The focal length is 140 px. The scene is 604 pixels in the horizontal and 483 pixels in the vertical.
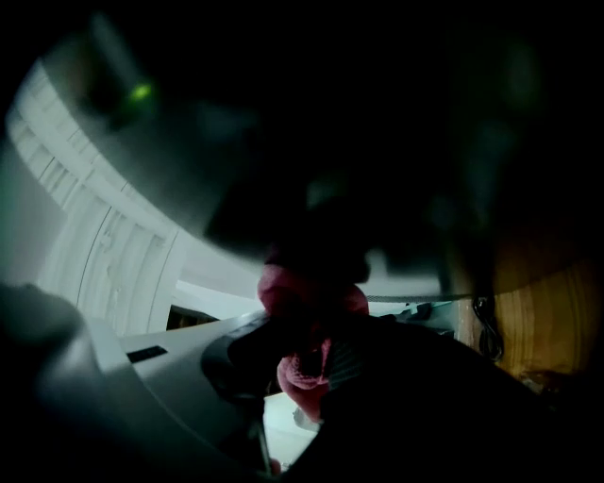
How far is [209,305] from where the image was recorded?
3.346ft

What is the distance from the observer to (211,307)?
1.009 m

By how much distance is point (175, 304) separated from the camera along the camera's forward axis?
1.186 metres

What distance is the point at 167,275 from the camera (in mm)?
1091

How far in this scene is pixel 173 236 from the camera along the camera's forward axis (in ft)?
3.836

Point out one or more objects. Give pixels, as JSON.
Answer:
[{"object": "cloth", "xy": [311, 293]}]

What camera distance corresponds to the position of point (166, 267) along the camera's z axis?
1090 millimetres
